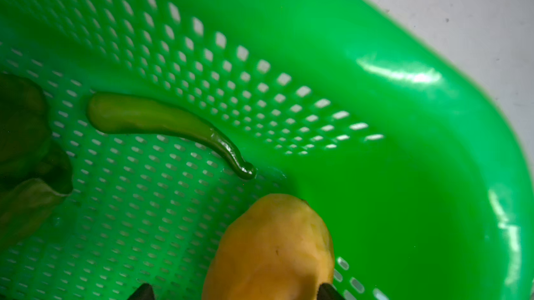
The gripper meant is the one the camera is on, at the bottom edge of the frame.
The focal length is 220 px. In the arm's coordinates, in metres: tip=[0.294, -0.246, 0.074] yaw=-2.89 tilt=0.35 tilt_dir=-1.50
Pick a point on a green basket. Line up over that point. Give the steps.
Green basket: at (425, 153)
Spot straight below the gripper: (232, 290)
Gap right in the image: about 0.054 m
Gap up in the image: about 0.059 m
Image right, in the arm's axes = (cos(yaw), sin(yaw)) = (cos(-2.89), sin(-2.89)) = (-0.969, -0.249)
Image up, in the arm's axes = (-sin(yaw), cos(yaw)) = (0.249, -0.969)
Move = gap right * image right + gap up * image up = 0.054 * (-0.969, -0.249) + 0.059 * (0.249, -0.969) = (-0.038, -0.071) m
New position = tip + move = (0.294, -0.246) + (-0.038, -0.071) = (0.256, -0.317) m
Distance to move = sqrt((-0.038)^2 + (-0.071)^2) = 0.081 m
Already lined up (within 0.02 m)? 0.081 >= 0.02, so no
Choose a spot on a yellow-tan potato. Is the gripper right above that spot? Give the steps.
Yellow-tan potato: at (266, 279)
Spot straight below the gripper: (232, 290)
Gap right in the image: about 0.015 m
Gap up in the image: about 0.005 m
Image right, in the arm's axes = (cos(yaw), sin(yaw)) = (cos(-2.89), sin(-2.89)) = (-0.969, -0.249)
Image up, in the arm's axes = (-sin(yaw), cos(yaw)) = (0.249, -0.969)
Move = gap right * image right + gap up * image up = 0.015 * (-0.969, -0.249) + 0.005 * (0.249, -0.969) = (-0.013, -0.009) m
New position = tip + move = (0.294, -0.246) + (-0.013, -0.009) = (0.281, -0.255) m
Distance to move = sqrt((-0.013)^2 + (-0.009)^2) = 0.016 m
Lined up (within 0.02 m)? 0.016 < 0.02, so yes
